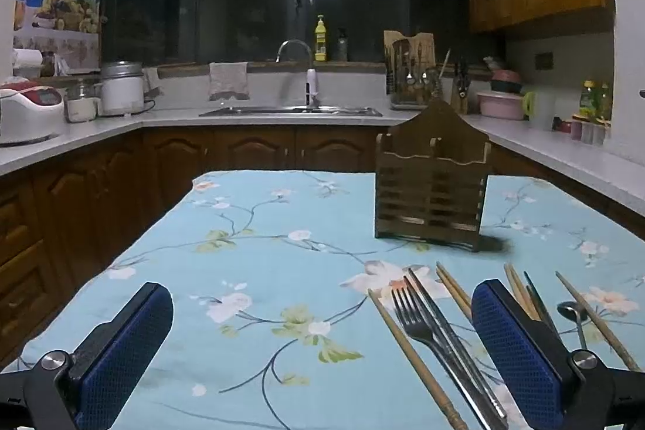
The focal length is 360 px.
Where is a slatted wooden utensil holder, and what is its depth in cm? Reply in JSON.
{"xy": [433, 161], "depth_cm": 43.2}
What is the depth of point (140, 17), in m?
2.038
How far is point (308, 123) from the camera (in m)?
1.472
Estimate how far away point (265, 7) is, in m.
2.028
